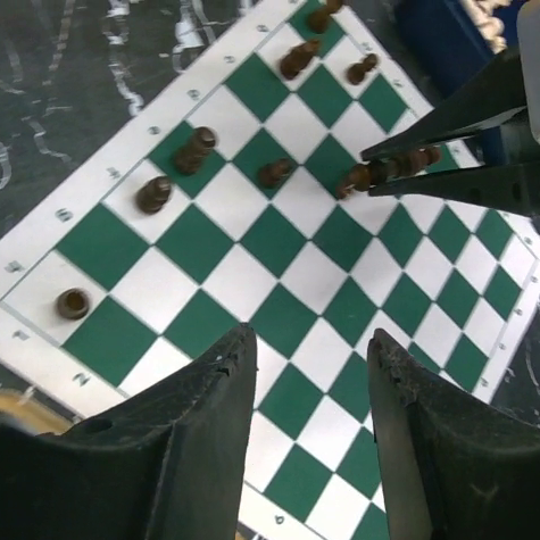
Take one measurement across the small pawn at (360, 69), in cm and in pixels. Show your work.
Actual size ≈ 2.7 cm
Endpoints: (349, 81), (375, 55)
Apparent size = sqrt((375 - 349)^2 + (81 - 55)^2) = 37 px
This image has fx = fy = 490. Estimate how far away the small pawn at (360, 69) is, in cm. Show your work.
Depth = focal length * actual size / apparent size = 490 * 2.7 / 37 = 35.8 cm
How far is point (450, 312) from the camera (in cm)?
39.1
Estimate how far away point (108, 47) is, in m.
0.29
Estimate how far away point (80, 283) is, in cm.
26.6
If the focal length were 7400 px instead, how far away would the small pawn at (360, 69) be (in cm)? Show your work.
Depth = focal length * actual size / apparent size = 7400 * 2.7 / 37 = 540.0 cm
